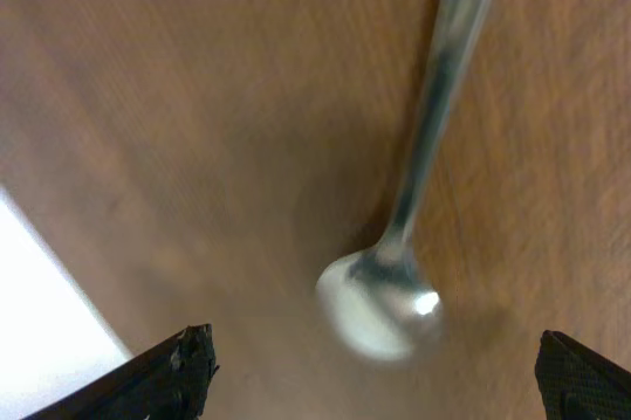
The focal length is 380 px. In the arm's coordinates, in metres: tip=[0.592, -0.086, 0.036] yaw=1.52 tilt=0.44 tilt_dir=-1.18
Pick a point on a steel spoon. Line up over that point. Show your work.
Steel spoon: at (378, 298)
Spot straight below the gripper: (408, 271)
Offset right in the image ≈ -0.009 m
Offset up in the image ≈ -0.013 m
Image right, in the arm's axes = (cos(yaw), sin(yaw)) = (cos(1.52), sin(1.52)) = (0.051, 0.999)
Image up, in the arm's axes = (-sin(yaw), cos(yaw)) = (-0.999, 0.051)
Move = offset right × image right + offset up × image up = -0.009 × (0.051, 0.999) + (-0.013) × (-0.999, 0.051) = (0.013, -0.010) m
New position = tip + move = (0.592, -0.086) + (0.013, -0.010) = (0.605, -0.096) m
Distance to move = √(0.013² + (-0.010)²) = 0.016 m
Lined up before the move (within 0.02 m)? 0.016 < 0.02, so yes
